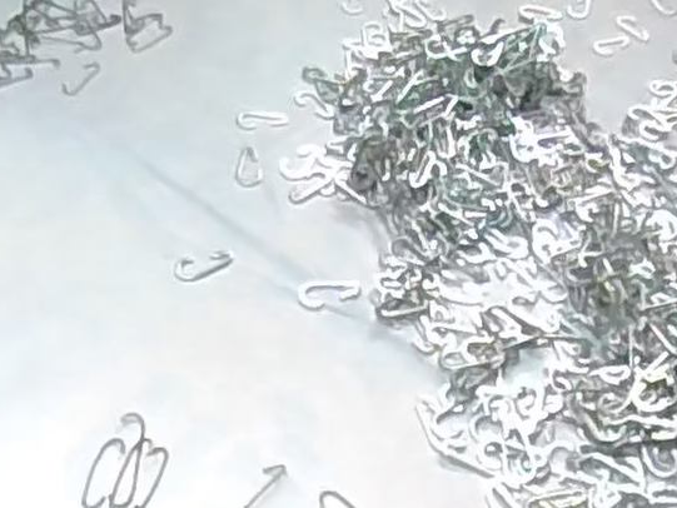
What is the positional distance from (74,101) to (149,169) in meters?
0.099

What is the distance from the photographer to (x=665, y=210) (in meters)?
0.619

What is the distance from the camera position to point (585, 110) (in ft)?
2.278

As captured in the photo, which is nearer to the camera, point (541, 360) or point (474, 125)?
point (541, 360)

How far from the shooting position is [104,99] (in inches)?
26.77

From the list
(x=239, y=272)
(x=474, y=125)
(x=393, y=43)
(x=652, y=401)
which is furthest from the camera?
(x=393, y=43)

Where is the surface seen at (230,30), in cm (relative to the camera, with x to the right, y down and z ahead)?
(-9.0, -18.7, 75.6)

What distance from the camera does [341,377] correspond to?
509 millimetres

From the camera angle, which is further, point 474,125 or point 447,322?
point 474,125

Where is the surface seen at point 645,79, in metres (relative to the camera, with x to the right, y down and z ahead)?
(0.250, -0.142, 0.732)

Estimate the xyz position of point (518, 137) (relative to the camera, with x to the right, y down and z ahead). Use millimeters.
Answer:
(132, -86, 658)

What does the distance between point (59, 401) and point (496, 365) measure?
0.800 ft

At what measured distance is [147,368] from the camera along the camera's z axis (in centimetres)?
50.9

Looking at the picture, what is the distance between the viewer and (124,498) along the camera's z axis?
0.457 meters

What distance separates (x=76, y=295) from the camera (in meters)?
0.542

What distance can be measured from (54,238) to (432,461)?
27.6cm

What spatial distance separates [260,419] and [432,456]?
9.4 cm

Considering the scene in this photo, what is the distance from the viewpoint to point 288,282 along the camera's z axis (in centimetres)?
55.6

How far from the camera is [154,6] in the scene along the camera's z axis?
76.8 cm

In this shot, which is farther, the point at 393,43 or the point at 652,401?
the point at 393,43

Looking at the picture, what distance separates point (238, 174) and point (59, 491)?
0.836 feet

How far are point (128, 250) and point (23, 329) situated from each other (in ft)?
0.272

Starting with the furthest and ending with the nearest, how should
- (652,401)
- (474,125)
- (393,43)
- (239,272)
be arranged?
(393,43)
(474,125)
(239,272)
(652,401)
